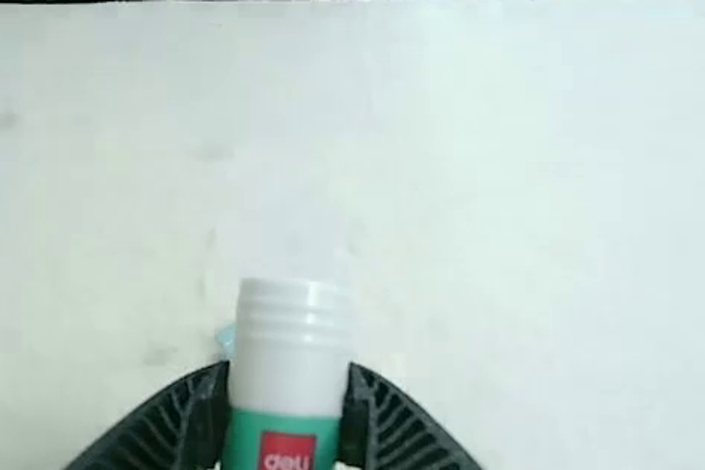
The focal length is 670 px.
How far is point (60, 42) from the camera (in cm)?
40.1
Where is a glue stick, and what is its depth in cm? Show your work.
Pixel: (288, 415)
Endpoints: (222, 455), (334, 468)
Apparent size = √((334 - 222)² + (468 - 455)²) = 113 px
True size ≈ 2.1 cm
Depth = focal length · true size / apparent size = 670 · 2.1 / 113 = 12.5 cm
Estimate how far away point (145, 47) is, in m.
0.404
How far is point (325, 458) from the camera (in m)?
0.125
